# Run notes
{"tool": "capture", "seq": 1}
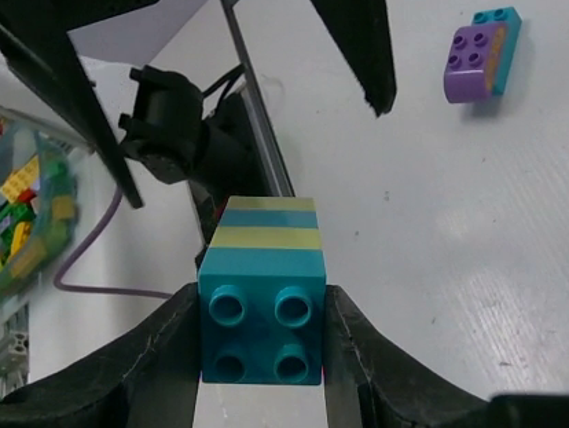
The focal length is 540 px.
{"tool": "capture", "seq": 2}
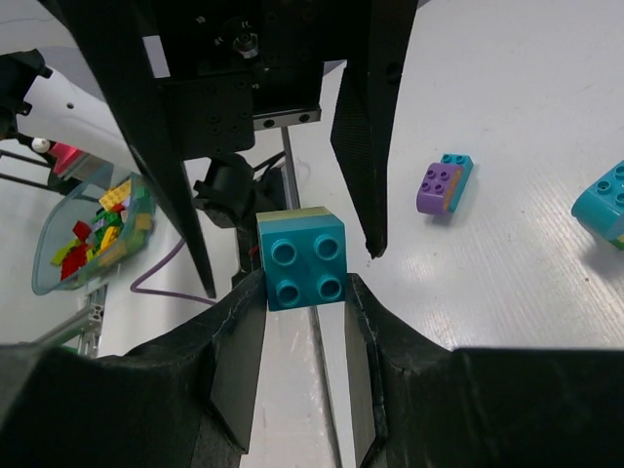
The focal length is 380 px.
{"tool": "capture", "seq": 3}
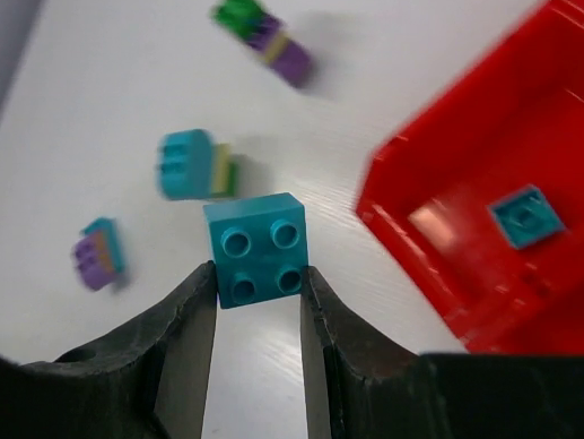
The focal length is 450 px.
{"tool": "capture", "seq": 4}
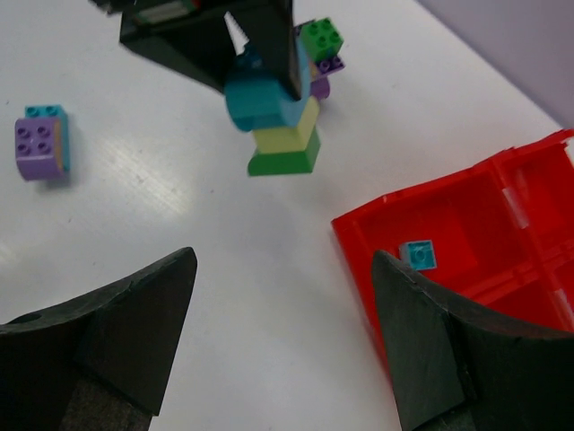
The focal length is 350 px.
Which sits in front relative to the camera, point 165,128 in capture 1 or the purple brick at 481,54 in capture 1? The purple brick at 481,54 in capture 1
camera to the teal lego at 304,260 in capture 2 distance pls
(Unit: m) 0.145m
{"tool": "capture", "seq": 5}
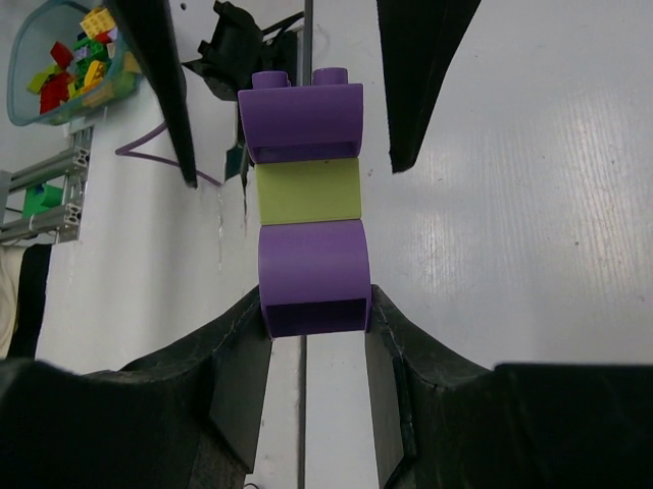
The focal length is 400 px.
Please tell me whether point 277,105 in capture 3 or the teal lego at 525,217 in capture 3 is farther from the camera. Point 277,105 in capture 3
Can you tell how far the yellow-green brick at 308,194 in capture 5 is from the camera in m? 0.122m
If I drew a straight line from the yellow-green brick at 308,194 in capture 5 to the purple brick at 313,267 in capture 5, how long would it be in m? 0.023m
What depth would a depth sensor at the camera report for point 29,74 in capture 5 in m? 0.821m
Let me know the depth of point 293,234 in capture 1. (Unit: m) 0.160m
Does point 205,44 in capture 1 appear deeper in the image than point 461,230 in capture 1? Yes
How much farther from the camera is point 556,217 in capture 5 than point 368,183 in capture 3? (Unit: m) 0.057m
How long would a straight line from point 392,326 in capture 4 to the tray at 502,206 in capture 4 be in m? 0.318m
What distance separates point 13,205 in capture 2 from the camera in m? 2.049m
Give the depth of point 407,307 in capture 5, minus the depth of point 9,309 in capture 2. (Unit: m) -1.527m
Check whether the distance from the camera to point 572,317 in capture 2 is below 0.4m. Yes
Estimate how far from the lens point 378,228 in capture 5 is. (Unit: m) 0.448m
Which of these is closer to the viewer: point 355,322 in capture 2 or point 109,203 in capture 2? Point 355,322 in capture 2
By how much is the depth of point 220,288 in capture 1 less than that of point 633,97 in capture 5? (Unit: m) 0.218m
